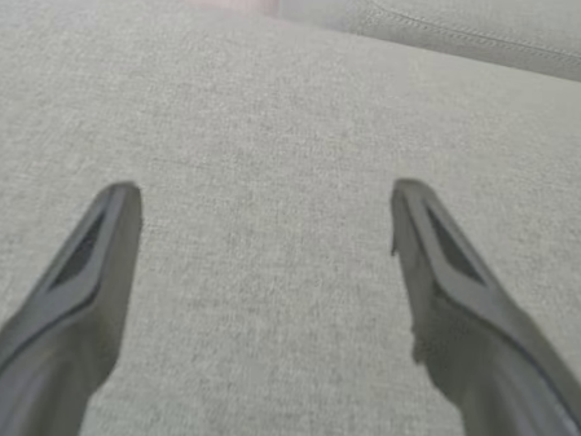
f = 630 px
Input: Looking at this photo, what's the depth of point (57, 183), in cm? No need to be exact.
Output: 23 centimeters.
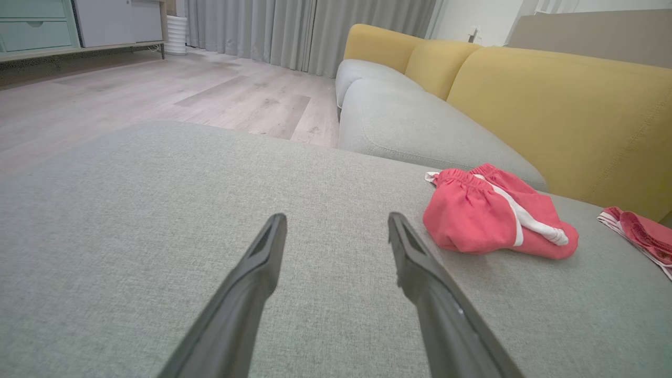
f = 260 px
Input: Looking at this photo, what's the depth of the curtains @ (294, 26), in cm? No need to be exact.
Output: 317 centimeters.
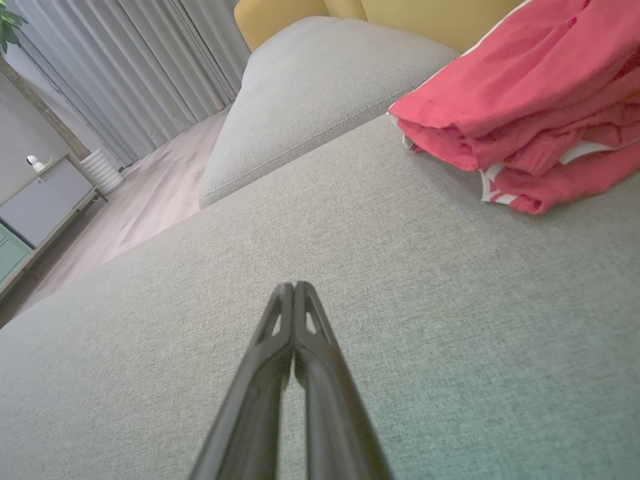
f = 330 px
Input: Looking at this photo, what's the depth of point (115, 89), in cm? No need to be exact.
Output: 333 centimeters.
